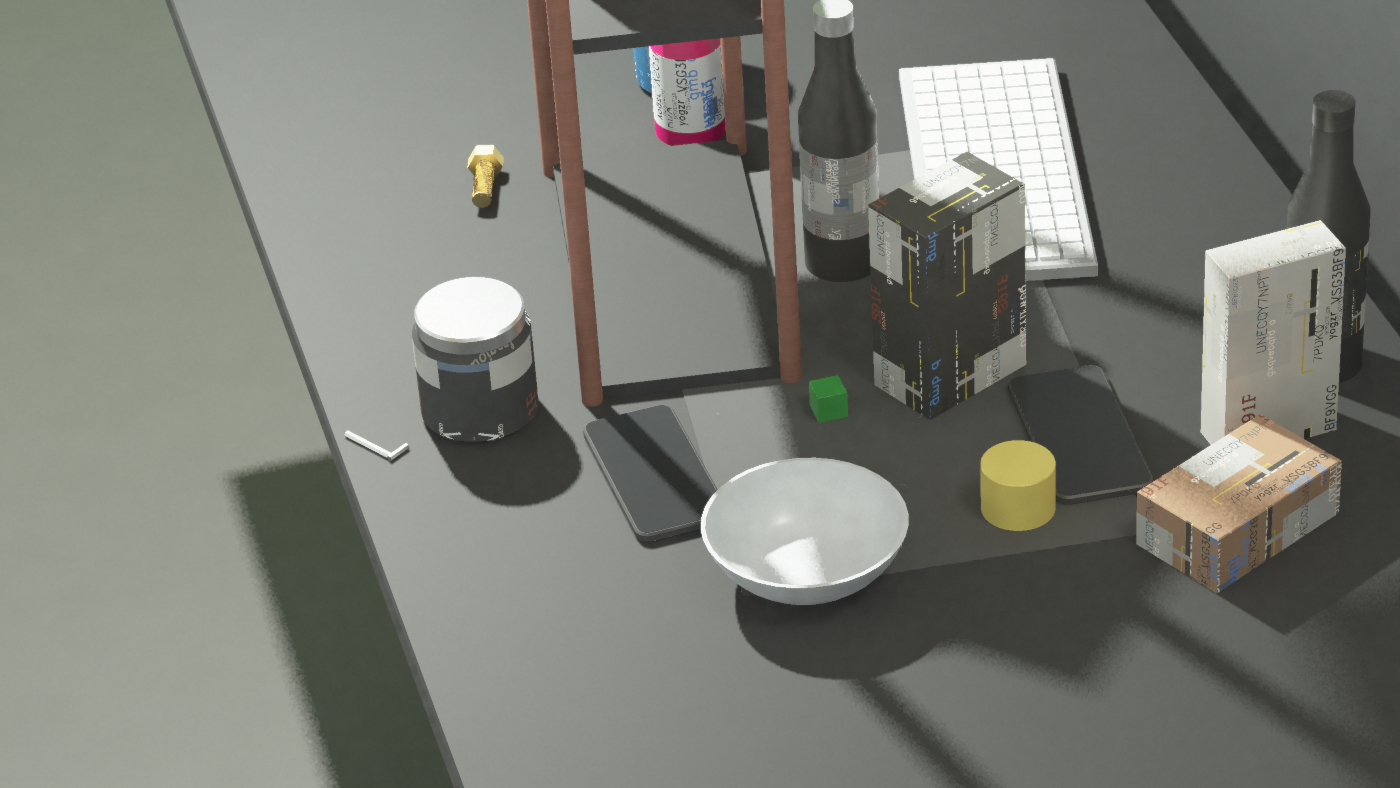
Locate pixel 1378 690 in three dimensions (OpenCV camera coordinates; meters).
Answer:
(0.458, 0.200, 2.695)

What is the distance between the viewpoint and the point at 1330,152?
2.864m

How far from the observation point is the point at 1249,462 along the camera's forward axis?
111.10 inches

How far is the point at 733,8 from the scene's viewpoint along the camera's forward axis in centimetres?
283.6

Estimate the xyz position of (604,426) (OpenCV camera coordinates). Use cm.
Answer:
(-7.1, 2.4, 296.2)

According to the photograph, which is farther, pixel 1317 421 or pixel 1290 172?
pixel 1290 172

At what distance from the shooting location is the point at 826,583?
2.745 metres

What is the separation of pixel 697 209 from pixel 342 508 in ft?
3.160

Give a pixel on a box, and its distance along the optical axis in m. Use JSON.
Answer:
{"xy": [948, 284], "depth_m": 2.902}

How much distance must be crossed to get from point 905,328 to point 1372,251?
60.5 cm

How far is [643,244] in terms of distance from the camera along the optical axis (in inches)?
123.73

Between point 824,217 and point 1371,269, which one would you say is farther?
point 1371,269

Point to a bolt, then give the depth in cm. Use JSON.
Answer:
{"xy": [484, 173], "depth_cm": 322.4}

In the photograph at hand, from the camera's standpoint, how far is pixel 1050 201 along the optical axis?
10.356ft

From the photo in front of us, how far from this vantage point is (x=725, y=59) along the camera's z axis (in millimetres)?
3204

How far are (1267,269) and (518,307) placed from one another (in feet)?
1.799

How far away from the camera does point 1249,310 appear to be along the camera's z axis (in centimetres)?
282.8

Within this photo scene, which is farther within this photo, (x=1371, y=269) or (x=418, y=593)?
(x=1371, y=269)

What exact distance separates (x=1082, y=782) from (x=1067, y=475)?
0.317m
